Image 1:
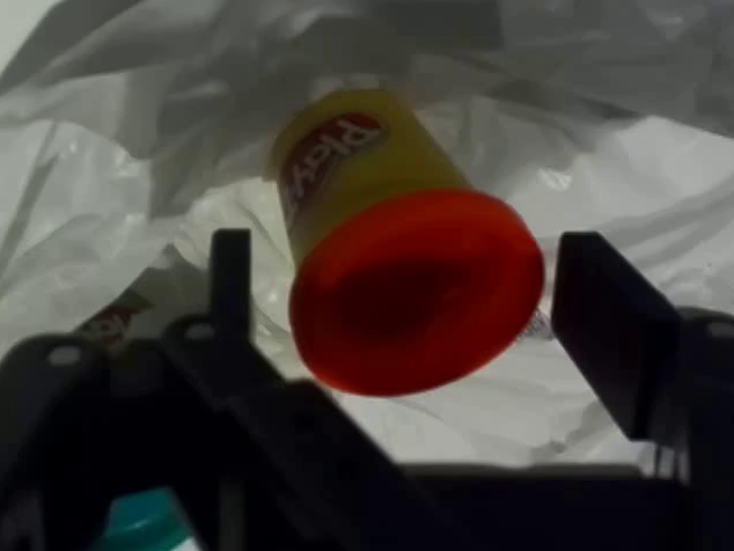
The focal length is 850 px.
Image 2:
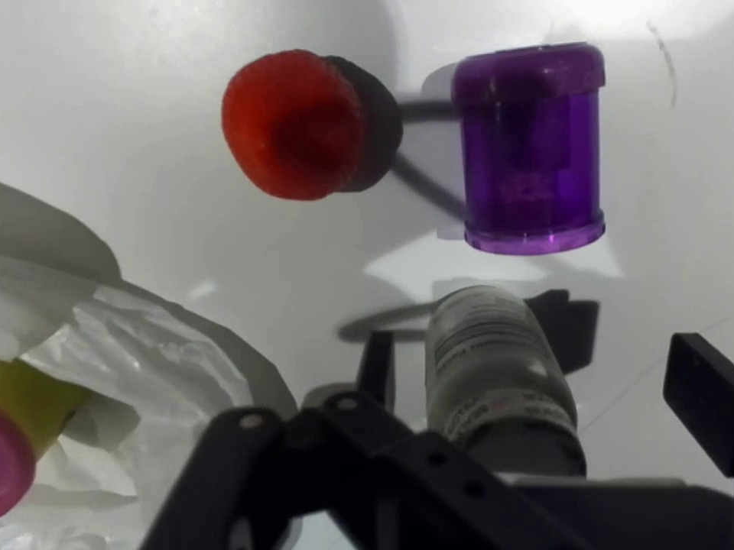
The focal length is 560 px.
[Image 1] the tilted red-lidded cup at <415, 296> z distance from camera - 0.172 m
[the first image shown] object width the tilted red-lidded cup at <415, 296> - 0.046 m
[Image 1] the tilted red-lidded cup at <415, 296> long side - 0.066 m
